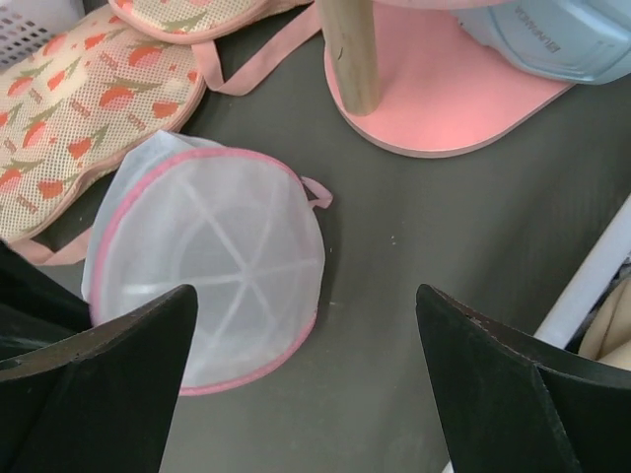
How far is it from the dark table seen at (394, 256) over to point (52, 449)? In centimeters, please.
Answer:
27 centimetres
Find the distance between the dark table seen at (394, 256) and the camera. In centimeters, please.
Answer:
31 centimetres
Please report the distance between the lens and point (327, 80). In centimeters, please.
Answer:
35 centimetres
